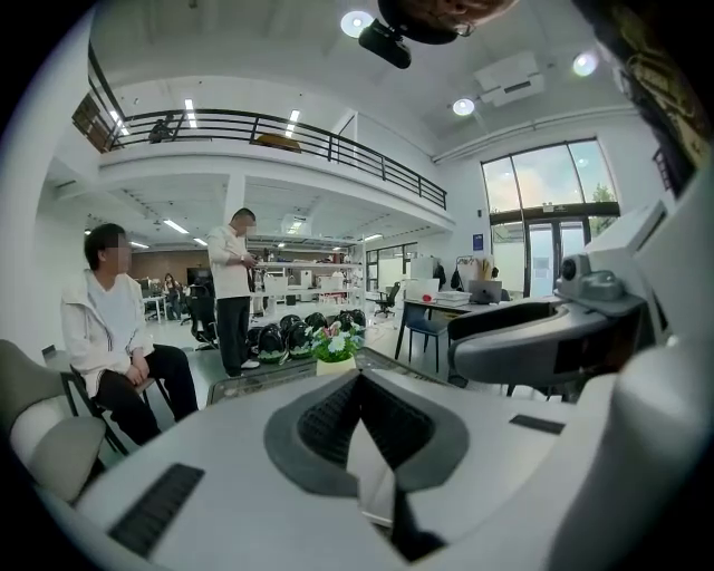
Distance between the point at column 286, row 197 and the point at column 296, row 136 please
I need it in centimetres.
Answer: 120.9 centimetres
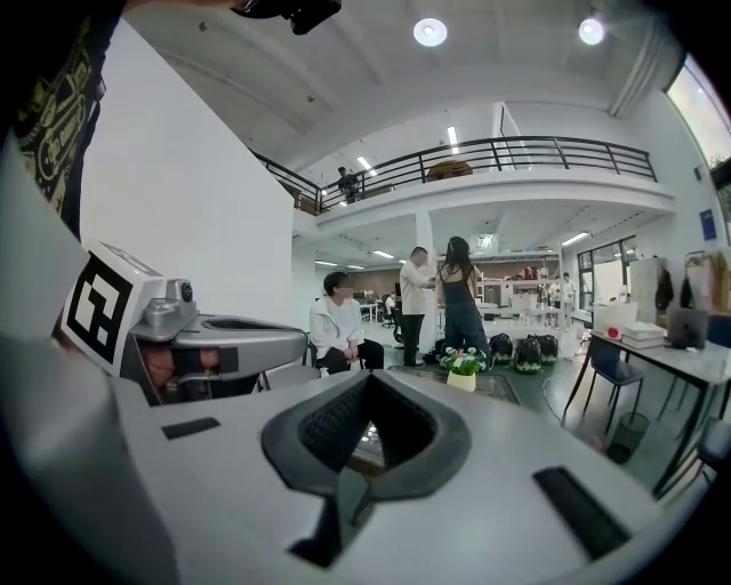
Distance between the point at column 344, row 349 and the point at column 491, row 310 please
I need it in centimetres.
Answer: 228.9 centimetres
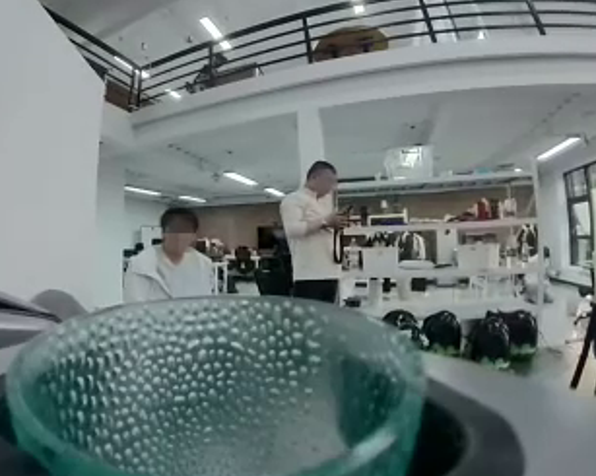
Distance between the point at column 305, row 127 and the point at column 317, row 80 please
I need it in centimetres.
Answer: 48.9 centimetres
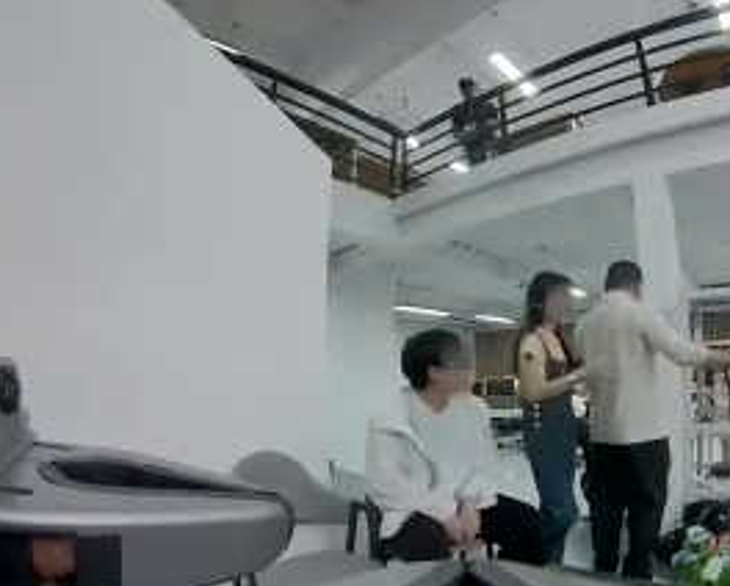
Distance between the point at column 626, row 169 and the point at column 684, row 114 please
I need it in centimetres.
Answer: 52.4 centimetres
